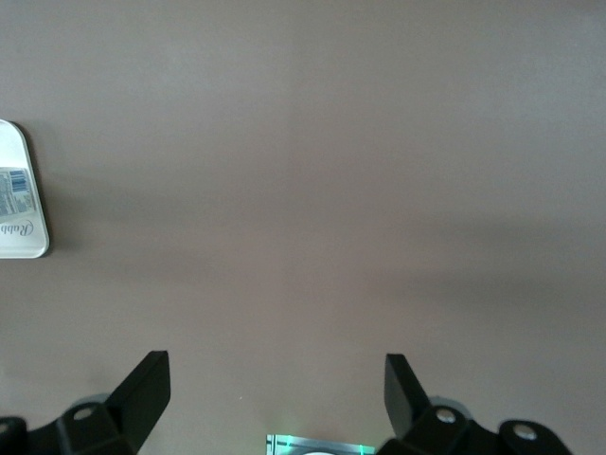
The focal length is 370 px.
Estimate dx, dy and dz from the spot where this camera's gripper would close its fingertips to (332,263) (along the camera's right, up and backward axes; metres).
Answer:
(0.053, 0.008, -0.396)

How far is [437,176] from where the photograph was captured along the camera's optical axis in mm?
509

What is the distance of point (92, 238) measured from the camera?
593mm

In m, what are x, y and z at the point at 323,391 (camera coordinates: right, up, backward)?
(0.031, -0.279, -0.625)

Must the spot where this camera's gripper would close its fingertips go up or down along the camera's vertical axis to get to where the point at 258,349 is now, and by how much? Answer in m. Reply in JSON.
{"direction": "down", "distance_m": 0.143}

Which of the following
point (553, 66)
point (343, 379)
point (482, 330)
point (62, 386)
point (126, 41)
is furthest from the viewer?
point (62, 386)

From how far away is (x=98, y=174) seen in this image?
563mm

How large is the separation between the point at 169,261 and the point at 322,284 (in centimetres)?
24.8

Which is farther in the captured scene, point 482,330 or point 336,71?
point 482,330

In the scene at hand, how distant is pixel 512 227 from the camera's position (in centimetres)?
51.7

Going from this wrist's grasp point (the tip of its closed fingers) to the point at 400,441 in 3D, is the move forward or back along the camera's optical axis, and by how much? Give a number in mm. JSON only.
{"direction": "back", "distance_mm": 75}

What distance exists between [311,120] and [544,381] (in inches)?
21.42

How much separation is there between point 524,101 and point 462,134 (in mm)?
84

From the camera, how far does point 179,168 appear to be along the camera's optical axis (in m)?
0.546

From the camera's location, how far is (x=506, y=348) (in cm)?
56.7

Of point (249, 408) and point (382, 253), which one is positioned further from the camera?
point (249, 408)

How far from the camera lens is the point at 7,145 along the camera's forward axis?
1.840 ft

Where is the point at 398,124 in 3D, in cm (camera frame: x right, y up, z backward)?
(12.6, 14.2, -49.6)

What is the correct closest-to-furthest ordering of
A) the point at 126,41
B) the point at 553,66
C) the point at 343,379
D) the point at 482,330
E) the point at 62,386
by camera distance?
the point at 553,66 → the point at 126,41 → the point at 482,330 → the point at 343,379 → the point at 62,386

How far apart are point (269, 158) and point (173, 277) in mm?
252

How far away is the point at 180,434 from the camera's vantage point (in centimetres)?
68.4

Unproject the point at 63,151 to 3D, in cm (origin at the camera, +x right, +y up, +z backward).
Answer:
(-37.1, 12.0, -55.8)

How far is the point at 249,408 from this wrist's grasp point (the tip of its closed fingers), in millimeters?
559

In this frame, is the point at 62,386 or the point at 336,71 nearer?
the point at 336,71

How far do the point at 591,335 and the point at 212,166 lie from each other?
62.1 cm

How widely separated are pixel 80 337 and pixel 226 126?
0.464 metres

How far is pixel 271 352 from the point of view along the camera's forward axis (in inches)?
24.21
